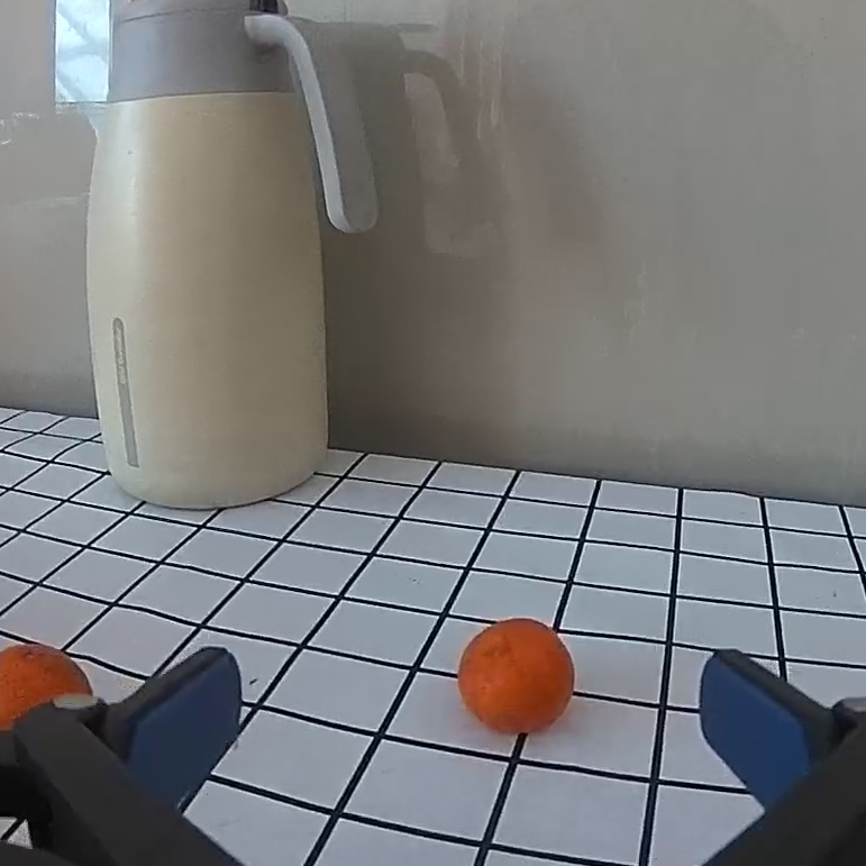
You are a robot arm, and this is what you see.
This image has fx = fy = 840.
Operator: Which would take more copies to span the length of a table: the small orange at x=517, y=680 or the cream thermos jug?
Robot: the small orange
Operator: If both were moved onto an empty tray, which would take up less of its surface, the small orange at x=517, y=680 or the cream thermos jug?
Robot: the small orange
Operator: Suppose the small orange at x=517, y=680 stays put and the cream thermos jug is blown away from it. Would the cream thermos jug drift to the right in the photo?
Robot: no
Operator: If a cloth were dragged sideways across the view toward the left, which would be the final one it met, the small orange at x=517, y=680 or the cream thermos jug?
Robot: the cream thermos jug
